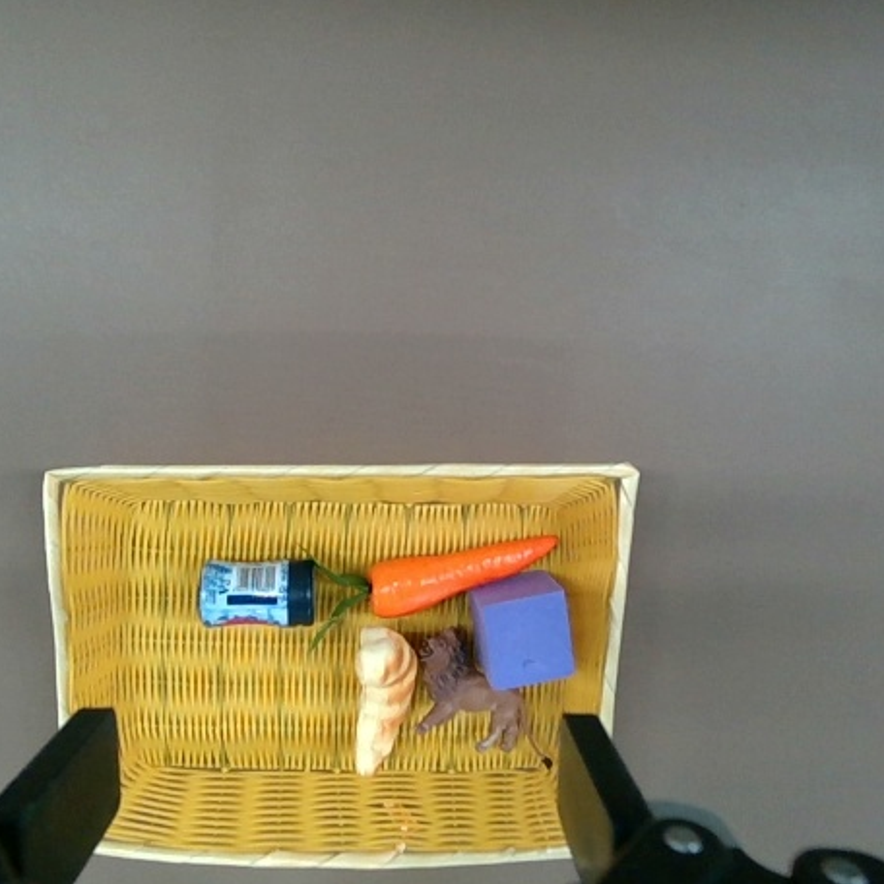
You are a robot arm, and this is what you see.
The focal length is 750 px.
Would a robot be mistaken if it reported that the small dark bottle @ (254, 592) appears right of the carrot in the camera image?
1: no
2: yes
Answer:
2
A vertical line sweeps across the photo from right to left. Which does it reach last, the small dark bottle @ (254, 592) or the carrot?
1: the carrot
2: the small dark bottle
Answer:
2
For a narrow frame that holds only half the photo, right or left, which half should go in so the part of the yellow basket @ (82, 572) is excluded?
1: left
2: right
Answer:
2
